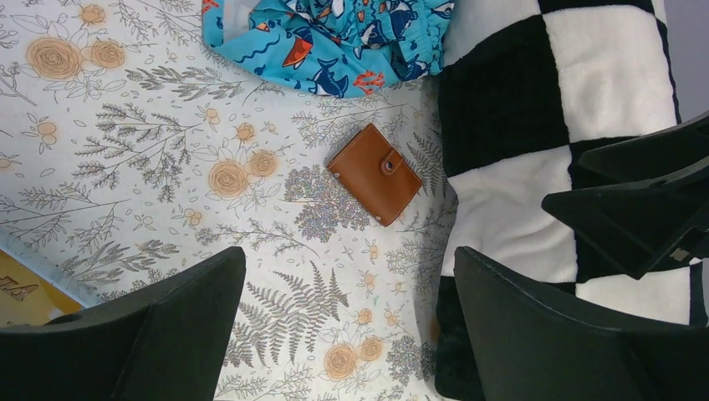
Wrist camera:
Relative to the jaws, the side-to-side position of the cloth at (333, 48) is 26 millimeters to the left.
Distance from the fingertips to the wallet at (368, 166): 286 millimeters.
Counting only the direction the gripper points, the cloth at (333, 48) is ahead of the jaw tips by 338 millimeters.
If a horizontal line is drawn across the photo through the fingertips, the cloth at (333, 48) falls above it.
